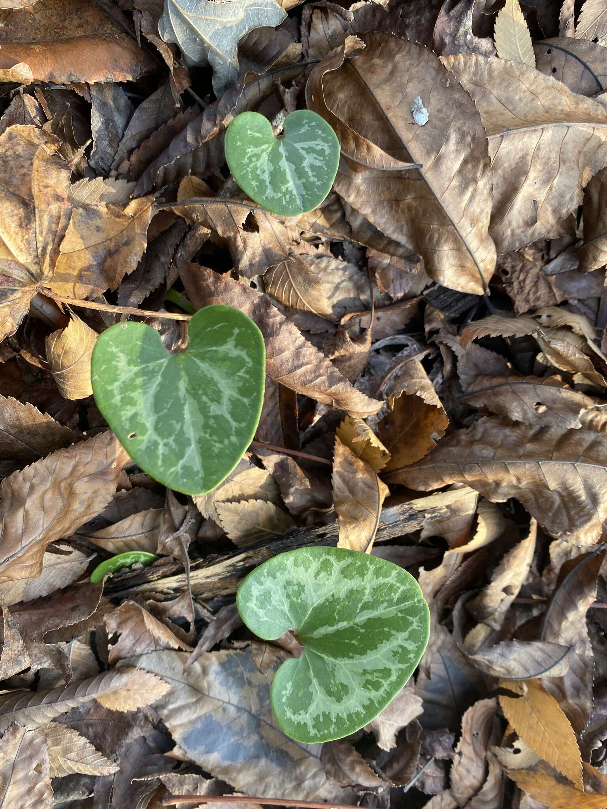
Q1. Longest visible extent of the tan leaf near 430,148 in millimetres? Digits only.
A1. 97

Q2. From the image, estimate how long the dried serrated leaf near 356,499 really is. Give it in millimetres. Digits only.
A2. 42

Q3. Width across the dried serrated leaf near 356,499, please. Give it in millimetres. Digits only.
A3. 19

Q4. Judging by the image, how wide do you think the tan leaf near 430,148 is in millimetres? Digits only.
A4. 53

Q5. Could you tell me whether the green heart-shaped leaf near 336,635 would fit into a gap 80 millimetres wide? Yes or no?
A5. yes

Q6. Say how far the dried serrated leaf near 356,499 is from the green heart-shaped leaf near 336,635. Give it in millimetres. Digits only.
A6. 46

